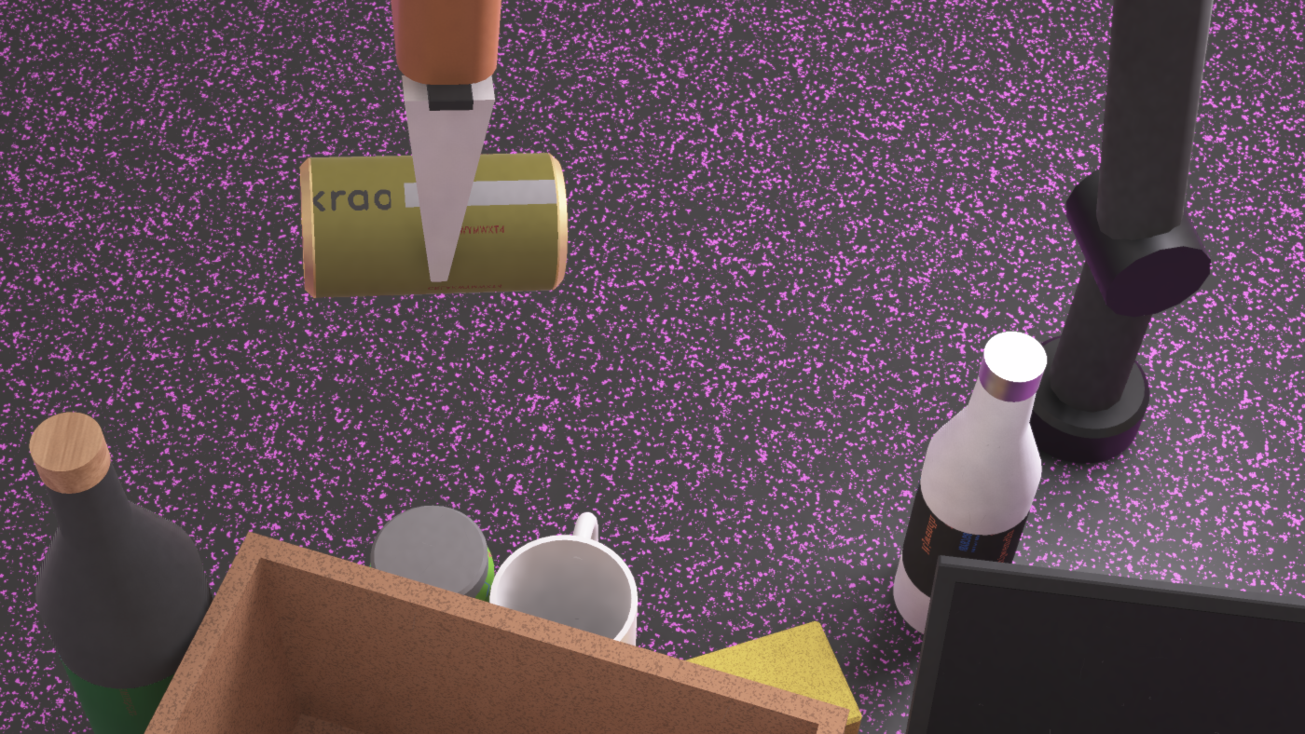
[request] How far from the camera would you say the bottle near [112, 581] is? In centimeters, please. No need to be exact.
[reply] 87
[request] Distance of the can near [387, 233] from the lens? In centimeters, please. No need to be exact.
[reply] 90
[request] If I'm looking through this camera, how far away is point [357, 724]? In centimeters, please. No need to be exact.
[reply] 106
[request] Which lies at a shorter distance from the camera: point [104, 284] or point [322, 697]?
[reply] point [322, 697]
